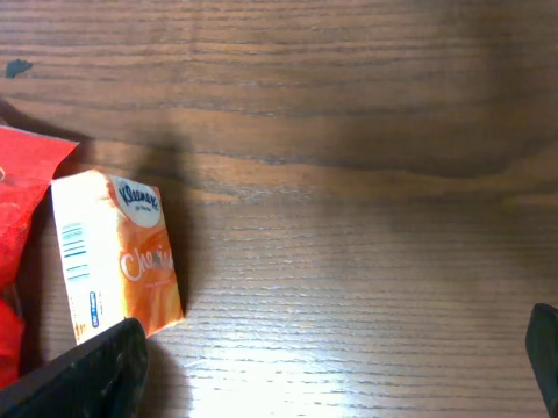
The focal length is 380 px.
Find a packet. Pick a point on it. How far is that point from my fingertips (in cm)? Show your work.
Where the fingertips would meet: at (327, 345), depth: about 9.5 cm
Packet: at (113, 238), depth: about 15.4 cm
Forward = object depth - fingertip depth = 15.4 - 9.5 = 5.9 cm
Right of the fingertips: about -8.8 cm
Down from the fingertips: about -2.2 cm
Total distance = sqrt(forward^2 + right^2 + down^2) = sqrt(5.9^2 + (-8.8)^2 + (-2.2)^2) = 10.8 cm
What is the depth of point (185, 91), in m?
0.21
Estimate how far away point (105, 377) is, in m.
0.07
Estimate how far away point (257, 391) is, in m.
0.19
